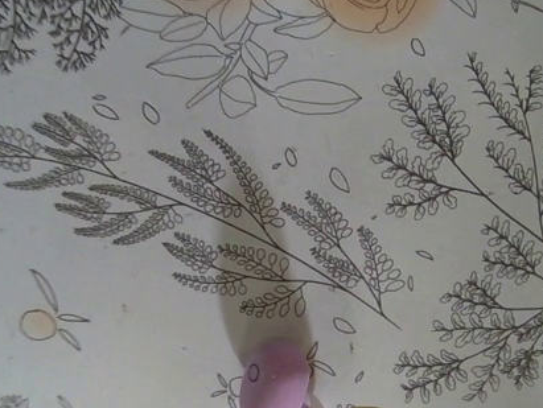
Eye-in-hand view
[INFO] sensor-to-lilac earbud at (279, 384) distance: 11.6 cm
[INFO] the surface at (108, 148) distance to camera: 12.2 cm
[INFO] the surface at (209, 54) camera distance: 12.3 cm
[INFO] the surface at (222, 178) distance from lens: 12.5 cm
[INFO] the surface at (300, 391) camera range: 11.7 cm
